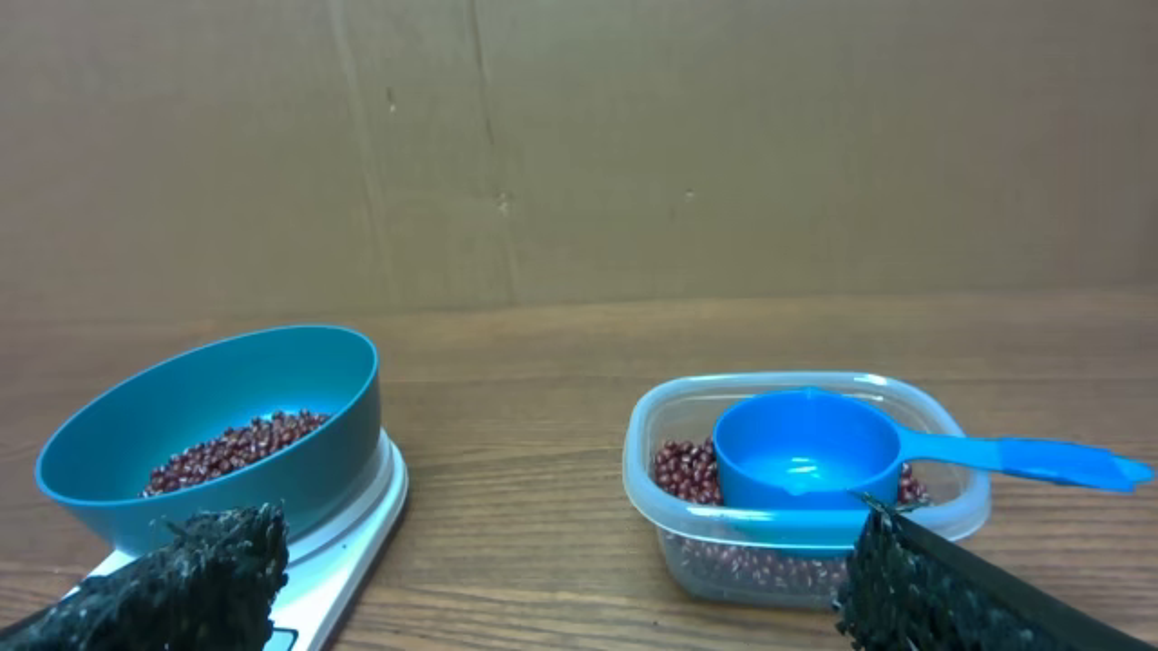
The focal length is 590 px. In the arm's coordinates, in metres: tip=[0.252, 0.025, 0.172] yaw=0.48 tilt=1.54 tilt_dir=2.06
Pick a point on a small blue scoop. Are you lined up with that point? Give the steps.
Small blue scoop: pixel (815, 449)
Spot straight below the gripper: below the picture
Offset right in the picture ≈ 0.117 m
Offset up in the picture ≈ 0.190 m
Picture right, in the arm's axes = (cos(yaw), sin(yaw)) = (cos(0.48), sin(0.48)) = (0.887, 0.462)
Picture up, in the arm's axes = (-sin(yaw), cos(yaw)) = (-0.462, 0.887)
Move = offset right * picture right + offset up * picture up = 0.117 * (0.887, 0.462) + 0.190 * (-0.462, 0.887) = (0.016, 0.223) m
New position = tip + move = (0.252, 0.025) + (0.016, 0.223) = (0.268, 0.248) m
Distance to move = sqrt(0.016^2 + 0.223^2) = 0.224 m
Lined up (within 0.02 m)? 0.224 >= 0.02, so no
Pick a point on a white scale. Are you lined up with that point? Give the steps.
White scale: pixel (335, 550)
Spot straight below the gripper: below the picture
Offset right in the picture ≈ -0.147 m
Offset up in the picture ≈ 0.158 m
Picture right, in the arm's axes = (cos(yaw), sin(yaw)) = (cos(0.48), sin(0.48)) = (0.887, 0.462)
Picture up, in the arm's axes = (-sin(yaw), cos(yaw)) = (-0.462, 0.887)
Move = offset right * picture right + offset up * picture up = -0.147 * (0.887, 0.462) + 0.158 * (-0.462, 0.887) = (-0.203, 0.072) m
New position = tip + move = (0.252, 0.025) + (-0.203, 0.072) = (0.049, 0.097) m
Distance to move = sqrt((-0.203)^2 + 0.072^2) = 0.215 m
Lined up (within 0.02 m)? 0.215 >= 0.02, so no
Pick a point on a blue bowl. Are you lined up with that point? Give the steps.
Blue bowl: pixel (299, 367)
Spot straight below the gripper: below the picture
Offset right in the picture ≈ -0.199 m
Offset up in the picture ≈ 0.268 m
Picture right, in the arm's axes = (cos(yaw), sin(yaw)) = (cos(0.48), sin(0.48)) = (0.887, 0.462)
Picture up, in the arm's axes = (-sin(yaw), cos(yaw)) = (-0.462, 0.887)
Move = offset right * picture right + offset up * picture up = -0.199 * (0.887, 0.462) + 0.268 * (-0.462, 0.887) = (-0.300, 0.146) m
New position = tip + move = (0.252, 0.025) + (-0.300, 0.146) = (-0.048, 0.171) m
Distance to move = sqrt((-0.300)^2 + 0.146^2) = 0.334 m
Lined up (within 0.02 m)? 0.334 >= 0.02, so no
